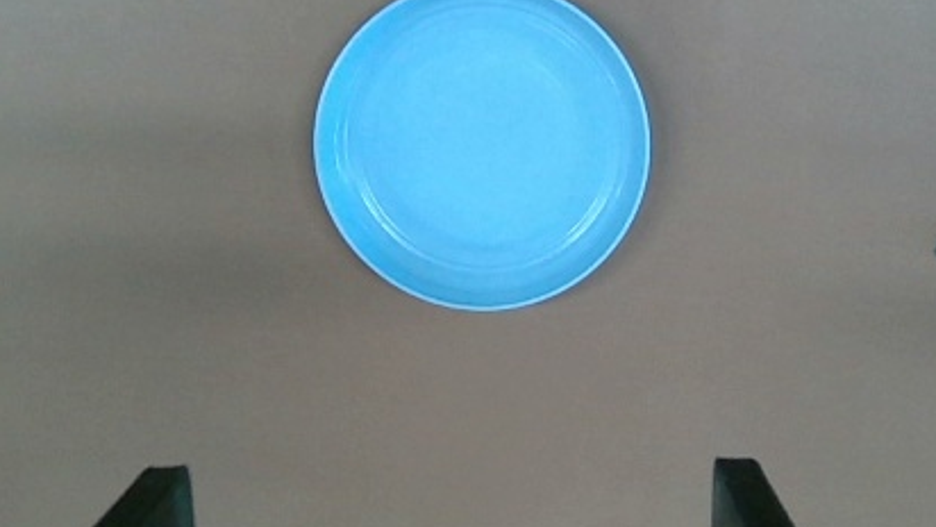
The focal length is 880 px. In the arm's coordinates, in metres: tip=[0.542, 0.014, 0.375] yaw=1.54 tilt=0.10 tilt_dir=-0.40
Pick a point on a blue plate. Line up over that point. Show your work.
Blue plate: pixel (485, 116)
Where the gripper would land: (518, 143)
Offset right in the picture ≈ -0.021 m
Offset up in the picture ≈ 0.016 m
Picture right, in the arm's axes = (cos(yaw), sin(yaw)) = (cos(1.54), sin(1.54)) = (0.031, 1.000)
Picture up, in the arm's axes = (-sin(yaw), cos(yaw)) = (-1.000, 0.031)
Move = offset right × picture right + offset up × picture up = -0.021 × (0.031, 1.000) + 0.016 × (-1.000, 0.031) = (-0.017, -0.021) m
Goal = tip + move = (0.542, 0.014) + (-0.017, -0.021) = (0.525, -0.007) m
Distance to move = √((-0.017)² + (-0.021)²) = 0.027 m
Lined up before the move (within 0.02 m)? 0.027 ≥ 0.02, so no
